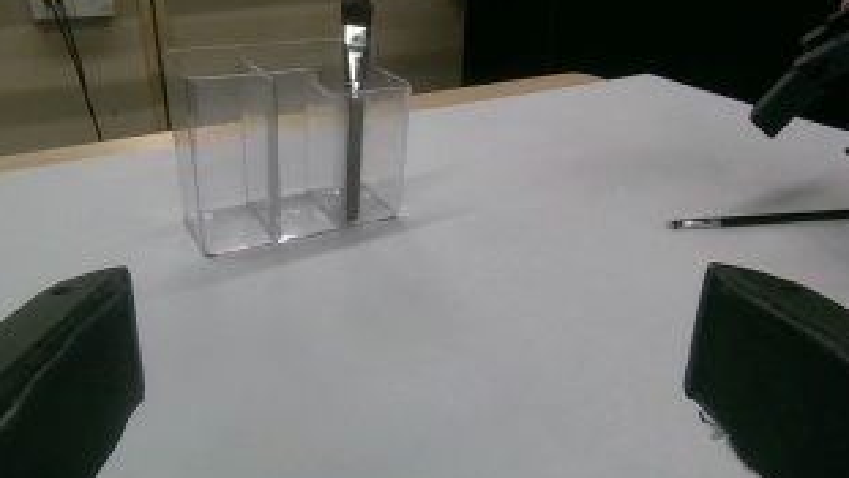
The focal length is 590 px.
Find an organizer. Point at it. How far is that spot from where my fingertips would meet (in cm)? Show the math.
Where the fingertips would meet: pixel (406, 290), depth ≈ 11.4 cm
Organizer: pixel (255, 96), depth ≈ 29.6 cm
Ahead = object depth - fingertip depth = 29.6 - 11.4 = 18.2 cm
Right of the fingertips ≈ -6.0 cm
Down from the fingertips ≈ -8.5 cm
Distance = √(ahead² + right² + down²) = √(18.2² + (-6.0)² + (-8.5)²) = 21.0 cm
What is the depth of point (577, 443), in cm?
22.8
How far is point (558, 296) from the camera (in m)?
0.311
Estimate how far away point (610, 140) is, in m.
0.513
